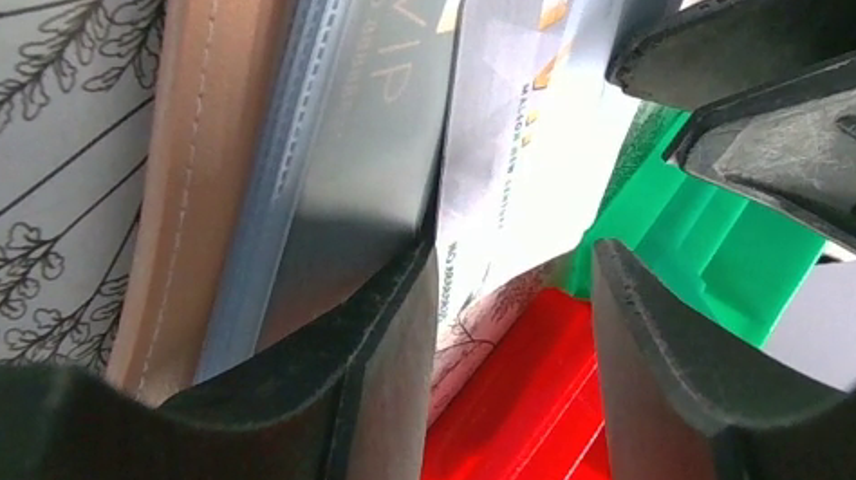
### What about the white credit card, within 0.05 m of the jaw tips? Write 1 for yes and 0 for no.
1

